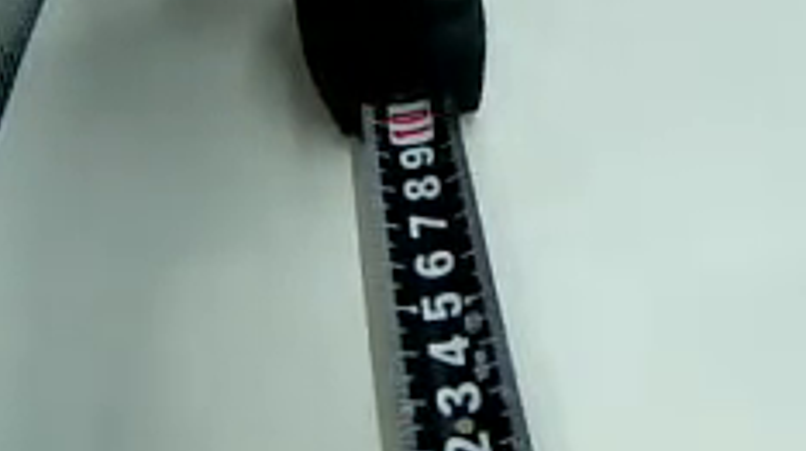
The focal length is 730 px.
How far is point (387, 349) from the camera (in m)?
0.145
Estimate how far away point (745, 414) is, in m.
0.135
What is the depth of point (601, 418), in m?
0.138
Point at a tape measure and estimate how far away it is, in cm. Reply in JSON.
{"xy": [459, 438], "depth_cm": 12.2}
